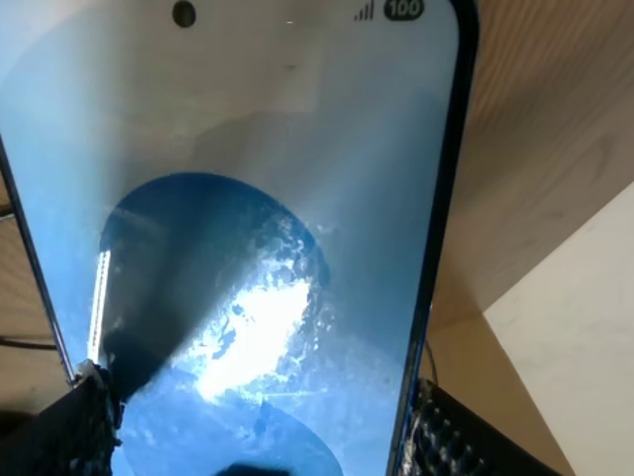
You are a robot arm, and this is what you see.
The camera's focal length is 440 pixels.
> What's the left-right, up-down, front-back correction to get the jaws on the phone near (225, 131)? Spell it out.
Left zero centimetres; up six centimetres; back zero centimetres.
